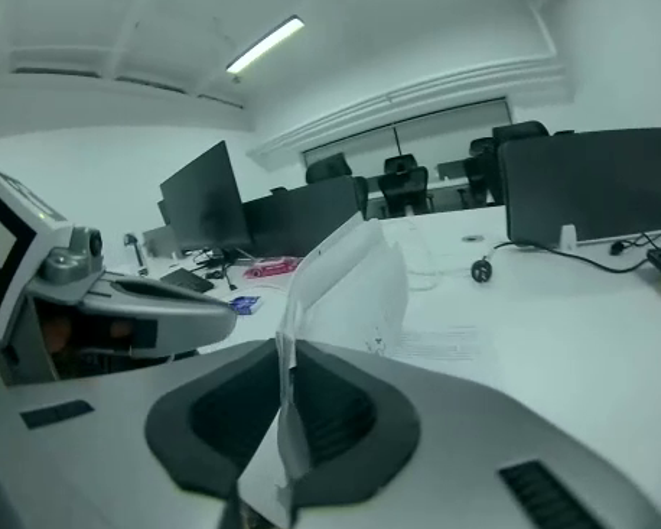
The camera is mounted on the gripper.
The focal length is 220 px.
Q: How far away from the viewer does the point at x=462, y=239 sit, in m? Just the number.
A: 0.65
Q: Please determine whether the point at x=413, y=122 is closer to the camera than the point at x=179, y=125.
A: No.
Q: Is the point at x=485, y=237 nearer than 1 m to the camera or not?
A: Yes.
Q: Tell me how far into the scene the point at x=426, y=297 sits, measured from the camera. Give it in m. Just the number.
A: 0.41
